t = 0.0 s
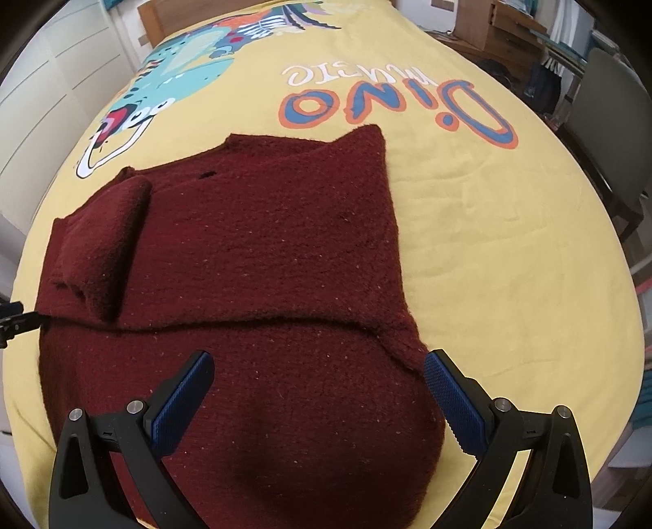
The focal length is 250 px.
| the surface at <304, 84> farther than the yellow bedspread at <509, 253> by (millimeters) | 129 |
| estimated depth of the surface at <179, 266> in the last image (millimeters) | 188 |
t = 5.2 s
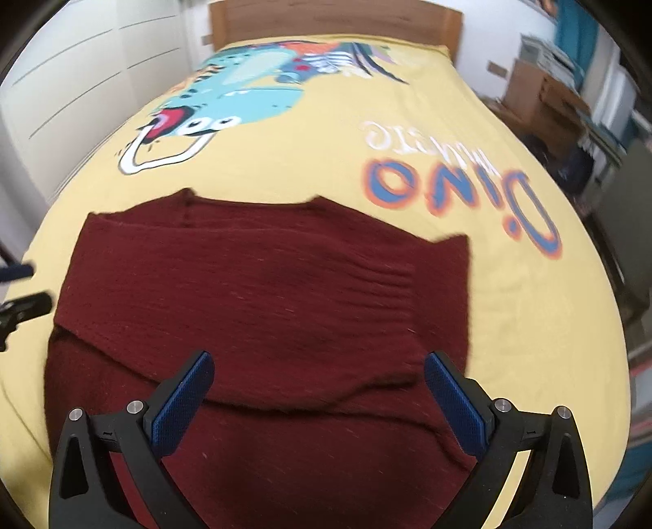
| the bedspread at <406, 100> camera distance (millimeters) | 525 |
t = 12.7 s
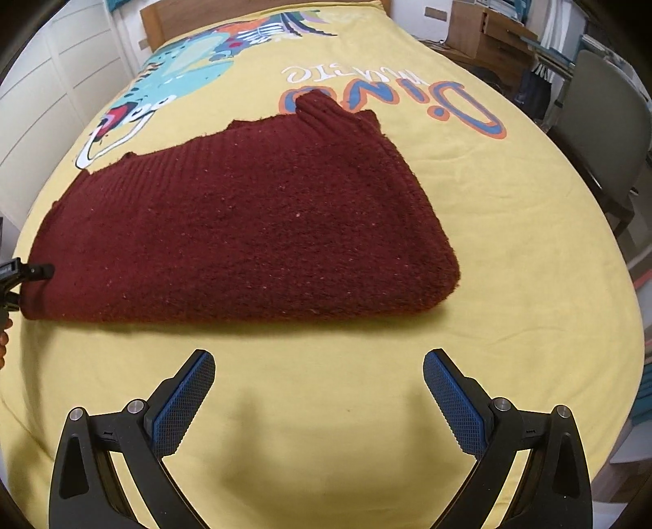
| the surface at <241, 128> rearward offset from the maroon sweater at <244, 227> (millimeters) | 48 |
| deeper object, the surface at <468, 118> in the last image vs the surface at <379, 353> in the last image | surface at <468, 118> in the last image |
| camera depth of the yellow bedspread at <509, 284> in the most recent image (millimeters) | 164 |
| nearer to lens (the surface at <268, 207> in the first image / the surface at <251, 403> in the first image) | surface at <251, 403> in the first image |
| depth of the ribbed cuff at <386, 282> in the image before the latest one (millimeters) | 211 |
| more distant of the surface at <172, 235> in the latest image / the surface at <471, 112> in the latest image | surface at <471, 112> in the latest image |
